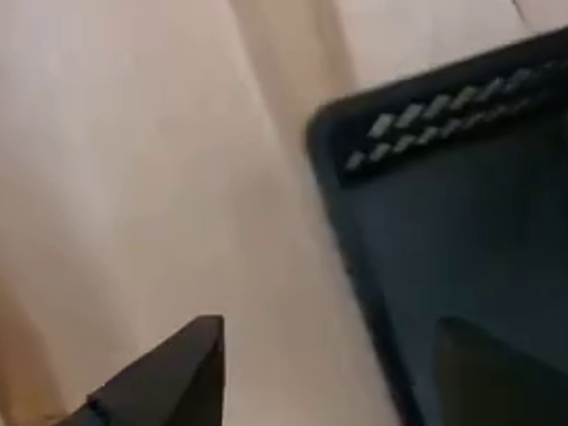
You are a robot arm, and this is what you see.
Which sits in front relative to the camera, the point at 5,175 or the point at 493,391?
The point at 493,391 is closest.
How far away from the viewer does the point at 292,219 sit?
It's roughly 7.9 in from the lens.
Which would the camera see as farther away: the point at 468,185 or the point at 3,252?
The point at 468,185.
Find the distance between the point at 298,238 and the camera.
7.9 in from the camera.
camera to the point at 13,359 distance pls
I'd estimate 7.2 in.
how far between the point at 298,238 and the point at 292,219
The distance is about 0.2 in.
